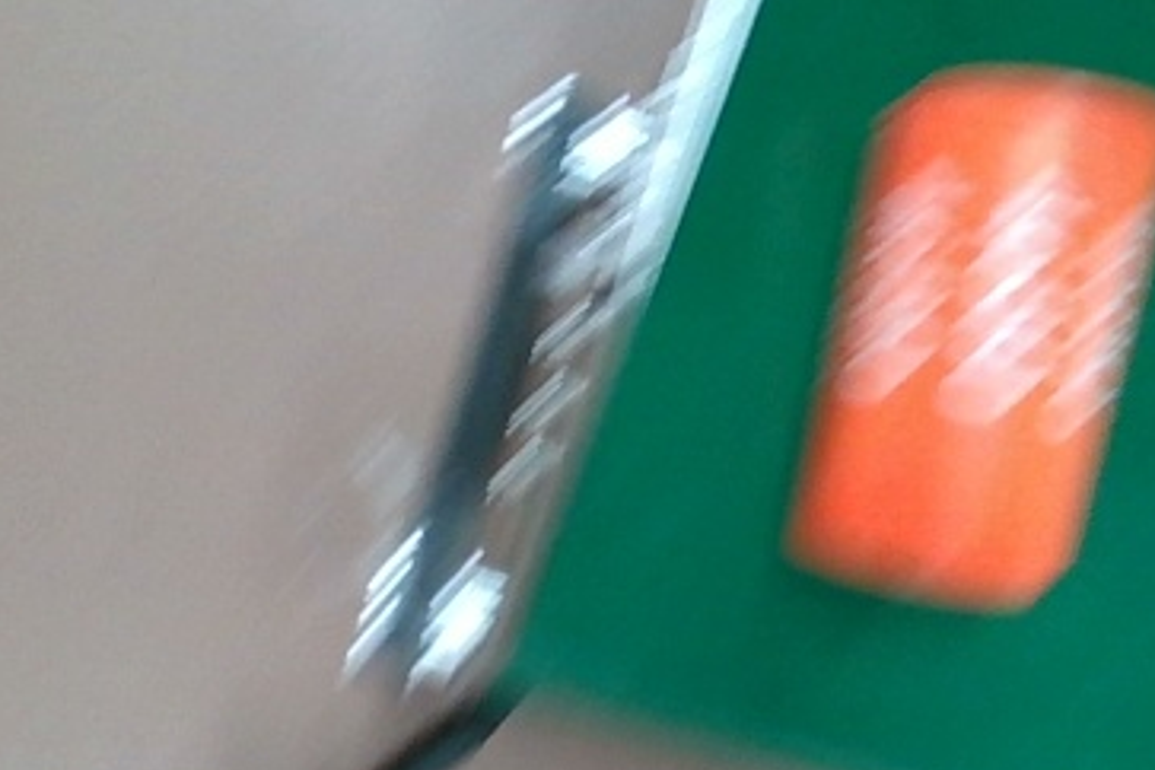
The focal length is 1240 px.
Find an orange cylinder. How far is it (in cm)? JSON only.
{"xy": [1016, 182], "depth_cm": 21.6}
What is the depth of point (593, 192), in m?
0.259
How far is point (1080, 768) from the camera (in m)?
0.255
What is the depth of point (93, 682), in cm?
30.7
